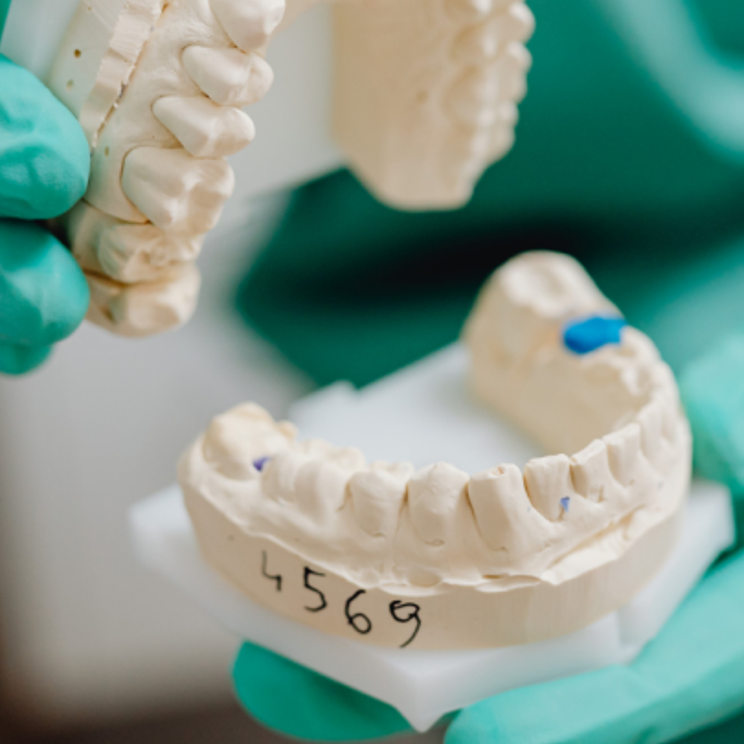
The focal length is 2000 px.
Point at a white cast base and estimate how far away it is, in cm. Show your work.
Pixel: (454, 438)
Edges: (131, 518), (697, 579)
Size in the image = √((697 − 131)² + (579 − 518)²) = 569 px
True size ≈ 7.7 cm
Distance = focal length × true size / size in the image = 2000 × 7.7 / 569 = 27.1 cm
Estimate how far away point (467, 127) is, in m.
0.28
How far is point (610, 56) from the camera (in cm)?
36.3
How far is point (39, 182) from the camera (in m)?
0.24
